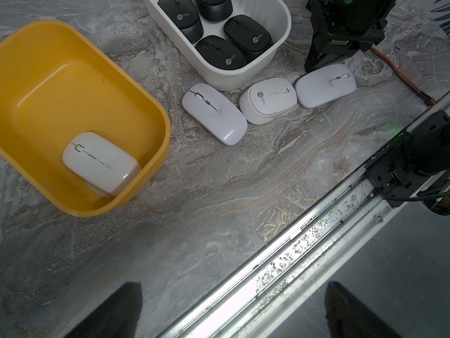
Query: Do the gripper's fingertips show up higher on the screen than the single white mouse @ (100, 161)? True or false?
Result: False
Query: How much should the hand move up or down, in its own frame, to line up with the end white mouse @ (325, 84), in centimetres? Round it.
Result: Up by 6 centimeters
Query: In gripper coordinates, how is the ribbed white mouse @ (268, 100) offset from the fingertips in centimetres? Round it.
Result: Right by 6 centimeters, up by 4 centimeters, forward by 28 centimeters
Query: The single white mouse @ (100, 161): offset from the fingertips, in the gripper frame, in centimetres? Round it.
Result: Left by 18 centimeters, down by 2 centimeters, forward by 20 centimeters
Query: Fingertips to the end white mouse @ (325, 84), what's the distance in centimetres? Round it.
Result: 37 centimeters
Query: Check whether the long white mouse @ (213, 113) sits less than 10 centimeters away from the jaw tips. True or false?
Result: False
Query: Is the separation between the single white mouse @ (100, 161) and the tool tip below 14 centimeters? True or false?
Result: False
